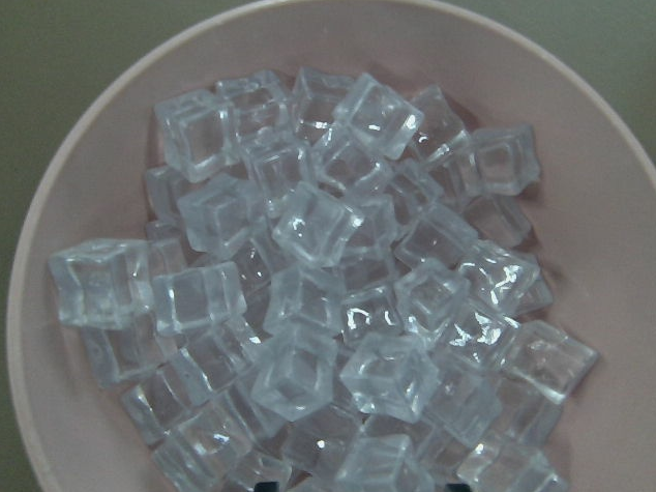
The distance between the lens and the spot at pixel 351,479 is 0.175 m.
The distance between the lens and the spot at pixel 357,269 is 0.193 m.
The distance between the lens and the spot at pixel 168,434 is 0.179 m.
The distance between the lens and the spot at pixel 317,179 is 0.191 m.
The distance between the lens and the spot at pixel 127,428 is 0.178 m.
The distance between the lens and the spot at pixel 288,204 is 0.190 m.
